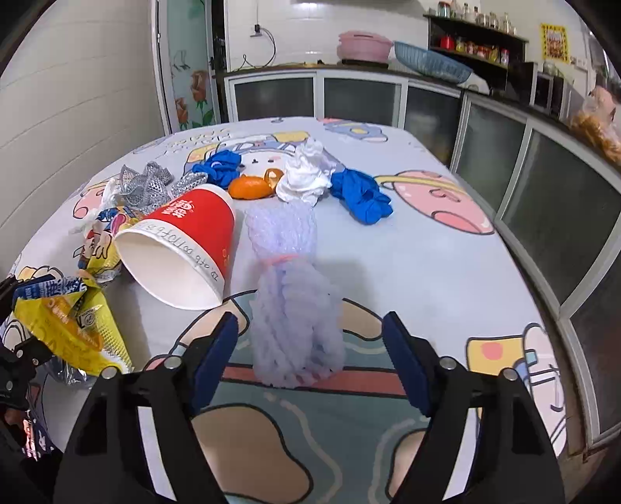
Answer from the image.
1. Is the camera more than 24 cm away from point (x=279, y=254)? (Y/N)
N.
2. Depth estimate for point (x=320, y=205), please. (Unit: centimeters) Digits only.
25
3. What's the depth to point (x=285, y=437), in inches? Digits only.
4
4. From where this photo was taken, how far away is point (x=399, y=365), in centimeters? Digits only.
9
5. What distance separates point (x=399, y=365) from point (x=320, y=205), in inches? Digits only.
8
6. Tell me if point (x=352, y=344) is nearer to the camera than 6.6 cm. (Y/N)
N.
